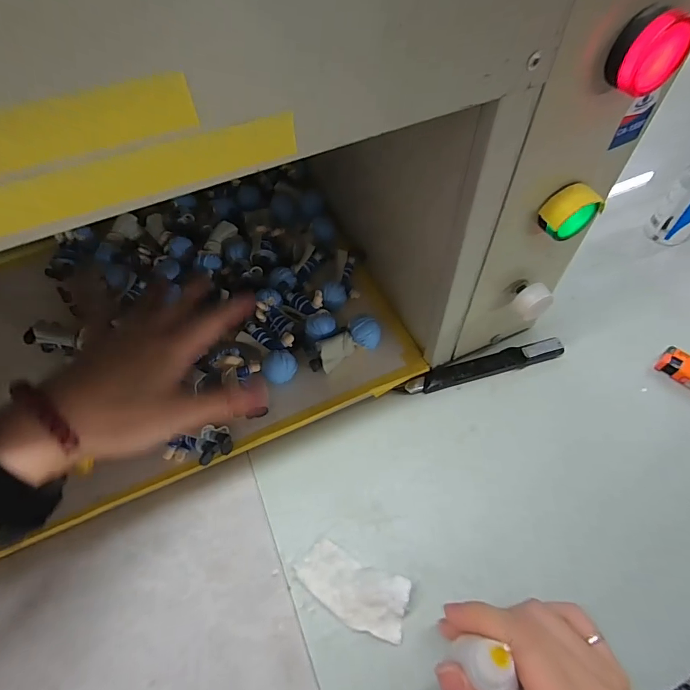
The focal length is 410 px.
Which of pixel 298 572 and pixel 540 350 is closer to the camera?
pixel 298 572

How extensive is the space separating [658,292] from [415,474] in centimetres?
29.5

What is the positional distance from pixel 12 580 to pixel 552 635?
335mm

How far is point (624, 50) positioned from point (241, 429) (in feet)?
0.968

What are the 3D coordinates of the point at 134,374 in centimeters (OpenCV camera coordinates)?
(-12.3, 1.7, 23.8)

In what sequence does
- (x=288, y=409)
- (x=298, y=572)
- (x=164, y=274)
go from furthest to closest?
(x=164, y=274), (x=288, y=409), (x=298, y=572)

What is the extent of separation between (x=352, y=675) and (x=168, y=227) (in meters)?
0.398

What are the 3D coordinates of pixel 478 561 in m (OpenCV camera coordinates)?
(0.089, 0.144, 0.270)

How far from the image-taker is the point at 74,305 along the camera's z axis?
0.366 metres

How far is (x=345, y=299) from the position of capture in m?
0.353

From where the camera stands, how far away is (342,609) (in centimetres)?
25.0

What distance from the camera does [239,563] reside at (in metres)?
0.271

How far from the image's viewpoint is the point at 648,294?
37.9 centimetres

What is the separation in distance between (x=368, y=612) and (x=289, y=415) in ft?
0.455

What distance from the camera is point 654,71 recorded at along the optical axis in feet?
0.540

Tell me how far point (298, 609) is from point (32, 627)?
0.555 feet

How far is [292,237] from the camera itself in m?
0.381

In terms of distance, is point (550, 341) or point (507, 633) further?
point (550, 341)

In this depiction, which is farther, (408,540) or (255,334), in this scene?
(255,334)

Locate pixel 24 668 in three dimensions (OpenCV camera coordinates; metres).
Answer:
(-0.193, 0.195, 0.246)

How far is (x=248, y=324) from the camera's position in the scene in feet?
1.083

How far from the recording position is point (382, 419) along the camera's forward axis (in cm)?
31.8

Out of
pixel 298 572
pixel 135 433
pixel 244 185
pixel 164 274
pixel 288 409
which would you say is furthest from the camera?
pixel 244 185
